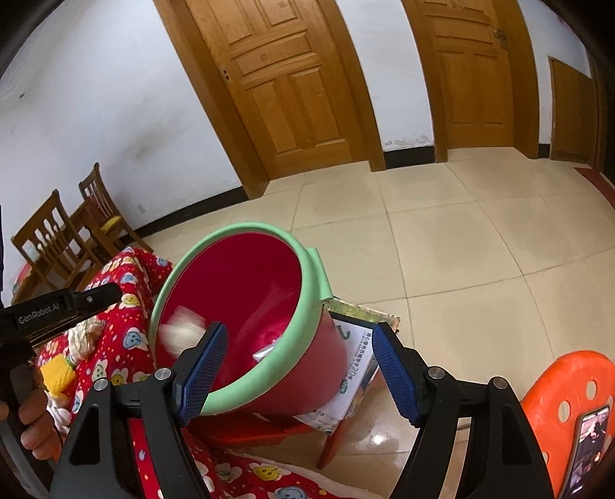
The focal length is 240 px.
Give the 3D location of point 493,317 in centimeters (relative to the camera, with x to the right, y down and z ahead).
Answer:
(61.1, 17.5, 56.4)

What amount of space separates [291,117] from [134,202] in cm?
160.8

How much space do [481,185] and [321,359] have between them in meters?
1.32

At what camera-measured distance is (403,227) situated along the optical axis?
0.98 metres

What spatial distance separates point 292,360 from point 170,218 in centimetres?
212.5

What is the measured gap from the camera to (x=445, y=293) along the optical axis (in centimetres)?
69.8

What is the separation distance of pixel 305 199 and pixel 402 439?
1.32m

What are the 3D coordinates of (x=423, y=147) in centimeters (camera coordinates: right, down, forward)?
(75.9, -72.2, 121.9)

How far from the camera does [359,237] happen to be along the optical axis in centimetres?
103.5

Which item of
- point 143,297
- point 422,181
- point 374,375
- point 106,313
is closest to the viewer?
point 106,313

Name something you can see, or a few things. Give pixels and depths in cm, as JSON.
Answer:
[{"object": "red bucket", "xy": [246, 307], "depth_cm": 41.4}]

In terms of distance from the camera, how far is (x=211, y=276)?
1.161 ft

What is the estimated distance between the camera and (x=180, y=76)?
1.01 meters

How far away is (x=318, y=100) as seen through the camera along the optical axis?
129.9 centimetres

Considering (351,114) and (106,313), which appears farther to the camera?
(351,114)

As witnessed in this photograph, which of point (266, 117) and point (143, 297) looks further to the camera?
point (266, 117)

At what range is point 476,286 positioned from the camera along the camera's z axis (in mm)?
662

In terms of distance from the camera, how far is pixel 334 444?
41.2cm
